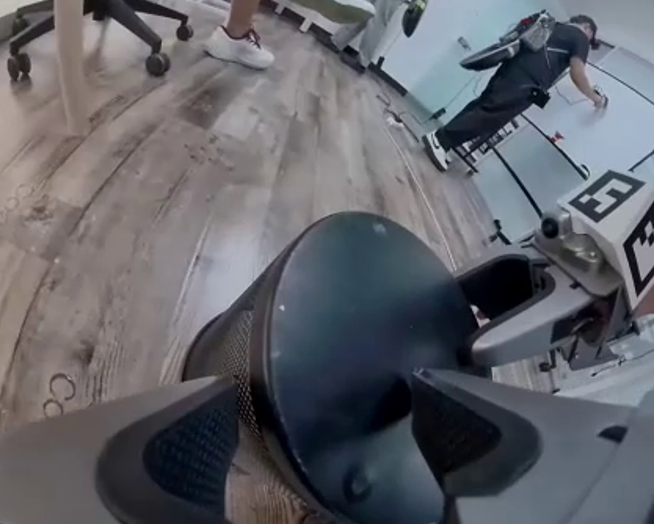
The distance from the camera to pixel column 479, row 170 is two hundred thirty-five centimetres.
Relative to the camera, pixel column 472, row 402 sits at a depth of seven centimetres.
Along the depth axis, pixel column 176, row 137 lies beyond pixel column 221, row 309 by nine centimetres.
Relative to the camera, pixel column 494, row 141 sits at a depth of two hundred six centimetres.
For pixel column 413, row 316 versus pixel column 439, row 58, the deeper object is pixel column 439, row 58.
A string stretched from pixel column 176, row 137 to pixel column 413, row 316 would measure fifty-six centimetres.
